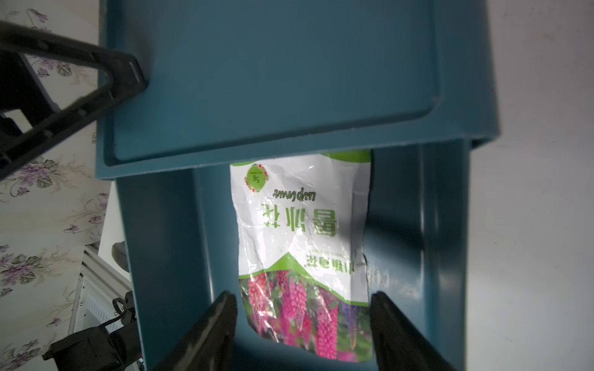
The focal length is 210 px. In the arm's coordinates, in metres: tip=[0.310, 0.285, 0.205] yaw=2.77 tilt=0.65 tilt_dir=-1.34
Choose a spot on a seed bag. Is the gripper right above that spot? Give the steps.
Seed bag: pixel (299, 225)
Spot straight below the gripper: (326, 271)
Error right in the image ≈ -0.018 m
Error up in the image ≈ 0.027 m
Image right, in the arm's axes = (cos(yaw), sin(yaw)) = (cos(2.77), sin(2.77)) = (-0.932, 0.363)
Image up, in the arm's axes = (-sin(yaw), cos(yaw)) = (-0.363, -0.932)
Move = error right × image right + error up × image up = -0.018 × (-0.932, 0.363) + 0.027 × (-0.363, -0.932) = (0.007, -0.032) m
Goal = tip + move = (0.310, 0.285) + (0.007, -0.032) = (0.317, 0.253) m
Length of the move = √(0.007² + (-0.032)²) = 0.033 m
Lined up (within 0.02 m)? 0.033 ≥ 0.02, so no
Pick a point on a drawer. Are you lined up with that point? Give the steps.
Drawer: pixel (167, 240)
Spot straight below the gripper: (326, 271)
Error right in the image ≈ -0.119 m
Error up in the image ≈ 0.013 m
Image right, in the arm's axes = (cos(yaw), sin(yaw)) = (cos(2.77), sin(2.77)) = (-0.932, 0.363)
Image up, in the arm's axes = (-sin(yaw), cos(yaw)) = (-0.363, -0.932)
Move = error right × image right + error up × image up = -0.119 × (-0.932, 0.363) + 0.013 × (-0.363, -0.932) = (0.106, -0.055) m
Goal = tip + move = (0.310, 0.285) + (0.106, -0.055) = (0.416, 0.230) m
Length of the move = √(0.106² + (-0.055)²) = 0.119 m
Lined up (within 0.02 m)? 0.119 ≥ 0.02, so no
